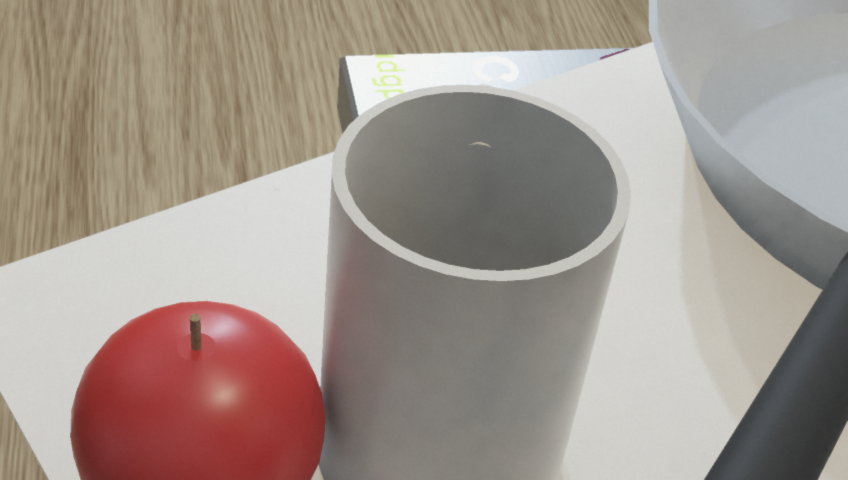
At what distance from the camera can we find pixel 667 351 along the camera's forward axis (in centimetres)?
40.2

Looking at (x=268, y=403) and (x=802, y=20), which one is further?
(x=802, y=20)

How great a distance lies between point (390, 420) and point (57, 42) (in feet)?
5.14

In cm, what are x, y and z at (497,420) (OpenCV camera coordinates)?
(1.7, 4.2, 30.6)

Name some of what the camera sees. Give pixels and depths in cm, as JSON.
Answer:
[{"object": "mug", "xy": [457, 333], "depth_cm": 28.4}]

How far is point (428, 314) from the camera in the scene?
28.3 cm

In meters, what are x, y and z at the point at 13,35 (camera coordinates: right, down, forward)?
(-0.557, -0.277, 1.768)

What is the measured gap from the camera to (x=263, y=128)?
1.67 metres

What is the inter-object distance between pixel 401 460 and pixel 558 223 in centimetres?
7.2

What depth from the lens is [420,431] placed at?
309mm

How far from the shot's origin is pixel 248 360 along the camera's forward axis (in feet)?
1.02

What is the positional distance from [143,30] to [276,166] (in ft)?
1.12

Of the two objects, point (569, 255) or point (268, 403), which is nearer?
point (268, 403)

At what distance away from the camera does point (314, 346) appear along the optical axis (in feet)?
1.28

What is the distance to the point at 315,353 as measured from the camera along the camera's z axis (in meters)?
0.39

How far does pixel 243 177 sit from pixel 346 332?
131.1cm

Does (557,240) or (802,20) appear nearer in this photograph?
(557,240)

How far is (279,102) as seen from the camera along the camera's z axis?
67.43 inches
